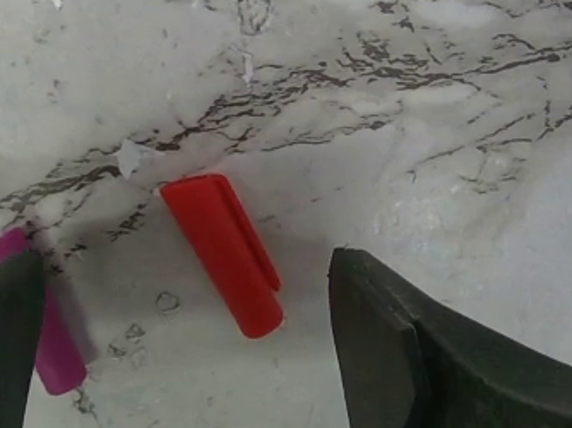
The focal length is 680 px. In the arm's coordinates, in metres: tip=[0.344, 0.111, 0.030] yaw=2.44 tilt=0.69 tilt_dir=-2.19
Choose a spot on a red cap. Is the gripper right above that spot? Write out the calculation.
Red cap: pixel (208, 211)
Going straight down, the gripper lands at: (189, 252)
Gap right in the image ~ 0.004 m
Gap up in the image ~ 0.010 m
Image right, in the arm's axes = (cos(yaw), sin(yaw)) = (cos(2.44), sin(2.44)) = (-0.764, 0.645)
Image up, in the arm's axes = (-sin(yaw), cos(yaw)) = (-0.645, -0.764)
Move = gap right * image right + gap up * image up = 0.004 * (-0.764, 0.645) + 0.010 * (-0.645, -0.764) = (-0.010, -0.005) m
Goal = tip + move = (0.344, 0.111) + (-0.010, -0.005) = (0.334, 0.106) m
Distance to move = sqrt((-0.010)**2 + (-0.005)**2) = 0.011 m
Lined up (within 0.02 m)? 0.011 < 0.02, so yes
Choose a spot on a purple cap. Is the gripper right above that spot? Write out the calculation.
Purple cap: pixel (60, 365)
Going straight down, the gripper lands at: (189, 252)
Gap right in the image ~ -0.031 m
Gap up in the image ~ -0.028 m
Image right, in the arm's axes = (cos(yaw), sin(yaw)) = (cos(2.44), sin(2.44)) = (-0.764, 0.645)
Image up, in the arm's axes = (-sin(yaw), cos(yaw)) = (-0.645, -0.764)
Move = gap right * image right + gap up * image up = -0.031 * (-0.764, 0.645) + (-0.028) * (-0.645, -0.764) = (0.042, 0.001) m
Goal = tip + move = (0.344, 0.111) + (0.042, 0.001) = (0.386, 0.112) m
Distance to move = sqrt(0.042**2 + 0.001**2) = 0.042 m
Lined up (within 0.02 m)? 0.042 >= 0.02, so no
